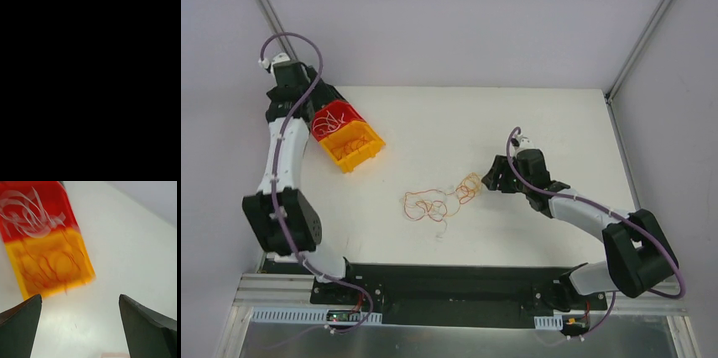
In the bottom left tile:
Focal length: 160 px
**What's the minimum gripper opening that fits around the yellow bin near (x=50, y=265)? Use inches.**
Measured across, the yellow bin near (x=50, y=265) comes to 4.6 inches.

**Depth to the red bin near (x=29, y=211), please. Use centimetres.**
Looking through the camera, the red bin near (x=29, y=211) is about 35.6 centimetres away.

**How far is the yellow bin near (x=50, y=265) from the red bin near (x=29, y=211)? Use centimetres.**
As the crow flies, the yellow bin near (x=50, y=265) to the red bin near (x=29, y=211) is 13.2 centimetres.

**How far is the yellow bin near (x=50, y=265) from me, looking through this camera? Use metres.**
The camera is separated from the yellow bin near (x=50, y=265) by 0.379 metres.

